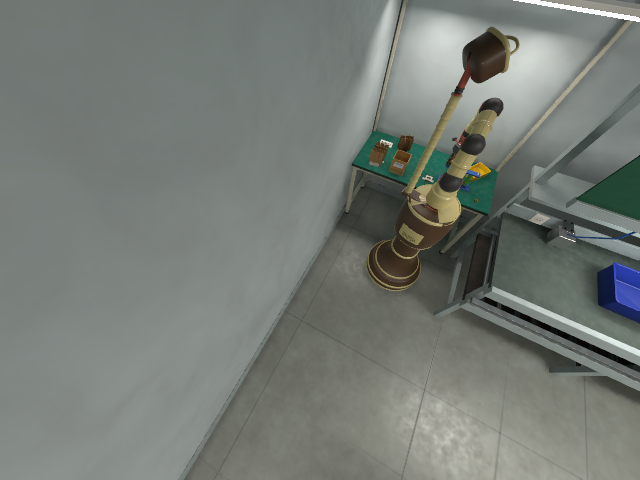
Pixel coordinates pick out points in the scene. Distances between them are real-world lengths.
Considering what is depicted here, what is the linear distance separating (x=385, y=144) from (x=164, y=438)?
8.153 ft

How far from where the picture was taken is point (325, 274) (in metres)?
2.47

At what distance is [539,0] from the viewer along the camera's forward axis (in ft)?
3.75

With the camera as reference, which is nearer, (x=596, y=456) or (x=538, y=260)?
(x=538, y=260)

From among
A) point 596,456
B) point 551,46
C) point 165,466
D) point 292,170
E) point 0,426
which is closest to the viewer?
point 0,426

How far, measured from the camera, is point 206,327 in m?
1.08

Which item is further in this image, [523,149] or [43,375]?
[523,149]

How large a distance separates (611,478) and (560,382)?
603 mm

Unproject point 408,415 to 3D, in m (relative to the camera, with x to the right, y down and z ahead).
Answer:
(0.712, 1.412, 1.880)

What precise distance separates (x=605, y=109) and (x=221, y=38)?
2.36 metres

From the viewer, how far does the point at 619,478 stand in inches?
67.31

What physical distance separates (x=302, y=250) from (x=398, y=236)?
30.97 inches

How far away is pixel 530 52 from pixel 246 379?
123.64 inches

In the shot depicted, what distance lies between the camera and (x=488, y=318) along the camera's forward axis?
1.75m

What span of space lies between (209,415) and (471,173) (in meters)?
2.68

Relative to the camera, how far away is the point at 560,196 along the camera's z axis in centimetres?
152.5

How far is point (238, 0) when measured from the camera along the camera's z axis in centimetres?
56.6

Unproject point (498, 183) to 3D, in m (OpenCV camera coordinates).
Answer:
(1.717, -0.543, 2.248)

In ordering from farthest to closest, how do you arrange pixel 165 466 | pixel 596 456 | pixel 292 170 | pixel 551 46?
pixel 596 456, pixel 551 46, pixel 165 466, pixel 292 170

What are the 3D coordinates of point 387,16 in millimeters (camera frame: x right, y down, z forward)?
(429, -1419, 1484)

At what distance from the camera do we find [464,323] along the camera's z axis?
2.24m

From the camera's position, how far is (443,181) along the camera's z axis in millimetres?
1412
